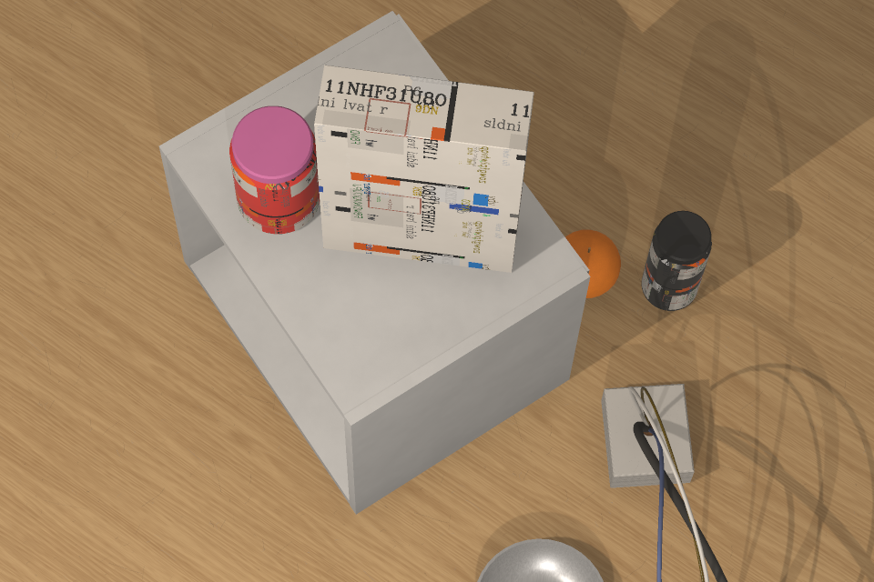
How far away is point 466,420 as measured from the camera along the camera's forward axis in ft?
8.243

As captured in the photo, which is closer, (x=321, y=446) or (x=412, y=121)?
(x=412, y=121)

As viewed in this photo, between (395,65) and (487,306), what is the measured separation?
0.284 meters

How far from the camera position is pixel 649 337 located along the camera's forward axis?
2.646m

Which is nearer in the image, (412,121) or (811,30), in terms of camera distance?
(412,121)

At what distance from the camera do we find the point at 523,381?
2.519 m

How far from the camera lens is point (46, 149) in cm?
272.0

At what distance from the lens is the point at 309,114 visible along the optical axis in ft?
7.880

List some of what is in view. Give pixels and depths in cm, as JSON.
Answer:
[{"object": "box", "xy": [421, 166], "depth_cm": 213.4}]

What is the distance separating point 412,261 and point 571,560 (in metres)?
0.406

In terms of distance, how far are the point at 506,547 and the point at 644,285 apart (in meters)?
0.347

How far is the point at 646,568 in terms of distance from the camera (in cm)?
254.6

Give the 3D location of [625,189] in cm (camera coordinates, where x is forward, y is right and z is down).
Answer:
(271.3, 21.8, -11.7)

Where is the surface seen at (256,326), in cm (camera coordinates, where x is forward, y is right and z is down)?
(263.0, -20.3, 3.9)

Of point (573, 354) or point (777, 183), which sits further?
point (777, 183)

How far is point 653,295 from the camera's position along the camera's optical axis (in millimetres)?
2631

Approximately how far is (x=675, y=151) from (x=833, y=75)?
0.216 meters

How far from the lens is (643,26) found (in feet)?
9.161
